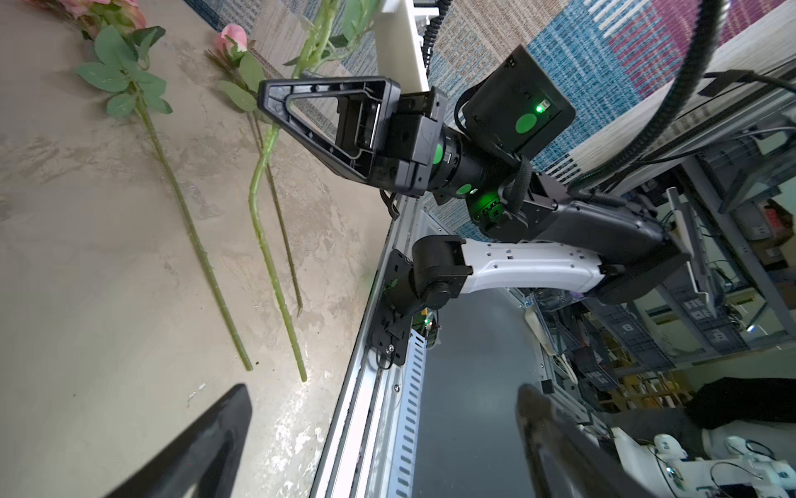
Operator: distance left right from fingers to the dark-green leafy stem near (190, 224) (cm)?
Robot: 22.3 centimetres to the left
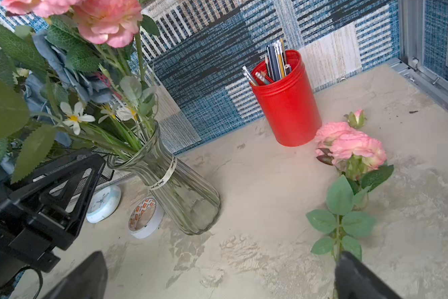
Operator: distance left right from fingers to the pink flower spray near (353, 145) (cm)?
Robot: 18.8 centimetres to the right
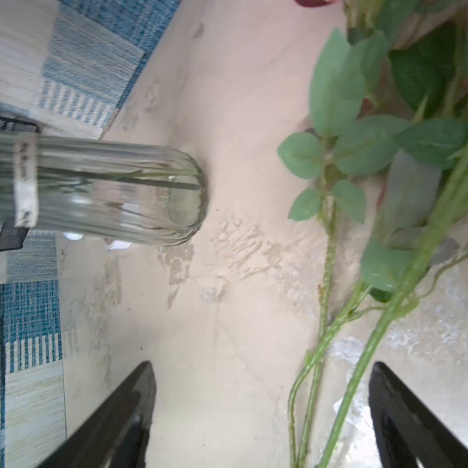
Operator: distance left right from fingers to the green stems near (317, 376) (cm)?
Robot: 3.4 centimetres to the right
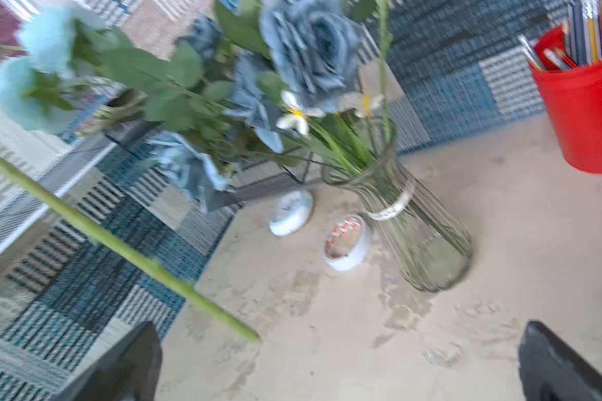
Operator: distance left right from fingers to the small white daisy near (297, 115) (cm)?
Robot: 4.9 centimetres to the left
